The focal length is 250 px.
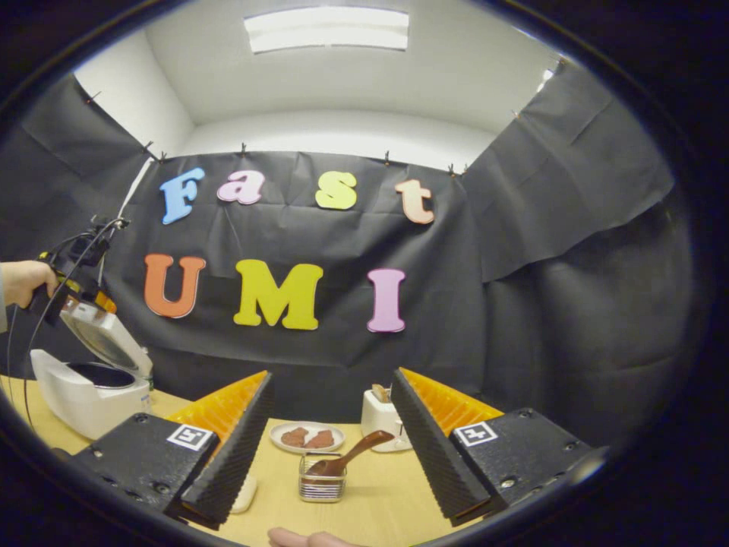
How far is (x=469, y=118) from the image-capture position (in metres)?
2.096

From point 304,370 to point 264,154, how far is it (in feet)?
4.123

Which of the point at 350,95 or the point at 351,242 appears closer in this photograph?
the point at 351,242

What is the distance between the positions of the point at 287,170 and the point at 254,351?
1016 millimetres

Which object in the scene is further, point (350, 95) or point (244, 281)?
point (350, 95)

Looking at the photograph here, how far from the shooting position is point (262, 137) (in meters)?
1.662

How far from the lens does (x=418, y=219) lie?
3.813ft

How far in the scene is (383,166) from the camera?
4.212ft

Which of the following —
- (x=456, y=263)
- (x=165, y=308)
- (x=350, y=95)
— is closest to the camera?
(x=165, y=308)

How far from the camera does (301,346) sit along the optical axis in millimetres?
951

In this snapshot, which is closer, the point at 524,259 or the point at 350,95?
the point at 524,259

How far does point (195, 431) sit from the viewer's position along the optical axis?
56mm

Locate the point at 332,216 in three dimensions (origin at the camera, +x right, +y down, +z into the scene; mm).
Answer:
(-144, -297, 1098)

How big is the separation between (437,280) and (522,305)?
0.417 m

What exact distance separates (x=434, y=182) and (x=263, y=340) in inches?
50.61

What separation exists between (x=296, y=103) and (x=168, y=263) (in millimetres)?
2218

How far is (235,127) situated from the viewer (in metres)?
1.688

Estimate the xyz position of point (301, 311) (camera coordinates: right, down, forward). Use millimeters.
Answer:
(-258, 178, 984)

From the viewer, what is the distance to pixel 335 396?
89.8 centimetres

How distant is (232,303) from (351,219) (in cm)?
67.8

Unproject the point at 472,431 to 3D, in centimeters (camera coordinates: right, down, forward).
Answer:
(4.8, 7.2, 7.1)

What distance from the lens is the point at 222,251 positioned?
3.029ft

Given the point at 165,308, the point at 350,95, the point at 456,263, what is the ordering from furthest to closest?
the point at 350,95, the point at 456,263, the point at 165,308
